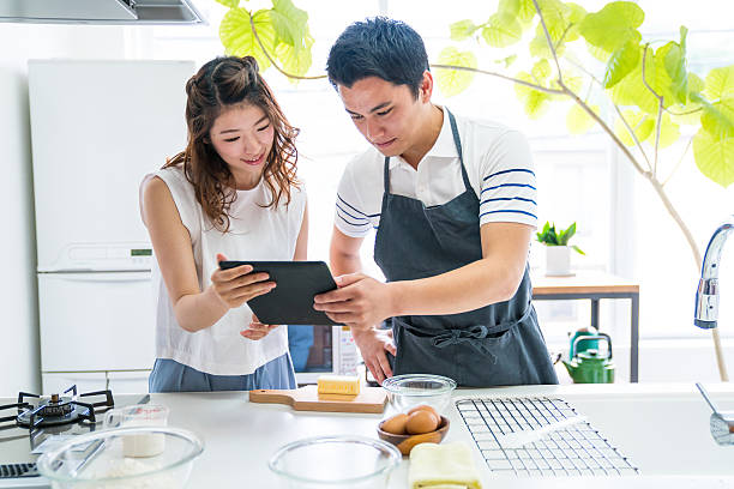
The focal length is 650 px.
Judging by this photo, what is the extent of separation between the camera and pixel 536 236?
125 inches

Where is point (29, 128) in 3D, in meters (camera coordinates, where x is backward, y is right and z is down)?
(-2.81, -1.45, -0.50)

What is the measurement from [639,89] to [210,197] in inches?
64.7

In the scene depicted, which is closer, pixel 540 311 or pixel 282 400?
pixel 282 400

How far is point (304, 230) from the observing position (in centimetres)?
159

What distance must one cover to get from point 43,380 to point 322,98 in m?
1.94

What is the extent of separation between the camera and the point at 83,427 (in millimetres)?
1136

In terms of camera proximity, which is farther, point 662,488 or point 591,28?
point 591,28

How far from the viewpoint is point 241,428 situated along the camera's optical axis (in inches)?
44.4

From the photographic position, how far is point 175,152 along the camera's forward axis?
2.81 metres

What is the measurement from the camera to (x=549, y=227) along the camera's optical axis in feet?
10.2

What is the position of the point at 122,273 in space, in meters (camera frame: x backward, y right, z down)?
(-2.75, -1.03, 0.12)

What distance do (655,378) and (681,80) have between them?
2065 mm

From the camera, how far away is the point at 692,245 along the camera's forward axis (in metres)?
2.66

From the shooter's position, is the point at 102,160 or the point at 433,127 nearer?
the point at 433,127

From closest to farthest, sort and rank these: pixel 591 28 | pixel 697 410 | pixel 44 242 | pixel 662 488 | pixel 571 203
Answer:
pixel 662 488 → pixel 697 410 → pixel 591 28 → pixel 44 242 → pixel 571 203

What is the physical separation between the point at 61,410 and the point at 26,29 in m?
2.14

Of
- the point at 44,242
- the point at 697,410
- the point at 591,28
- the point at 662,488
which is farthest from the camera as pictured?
the point at 44,242

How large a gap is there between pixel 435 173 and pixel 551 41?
1355 millimetres

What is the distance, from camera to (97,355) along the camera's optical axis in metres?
2.78

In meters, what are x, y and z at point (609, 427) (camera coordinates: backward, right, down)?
(-1.20, 0.45, 0.34)

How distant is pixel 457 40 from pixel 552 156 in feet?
4.02

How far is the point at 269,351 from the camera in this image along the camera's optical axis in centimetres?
149
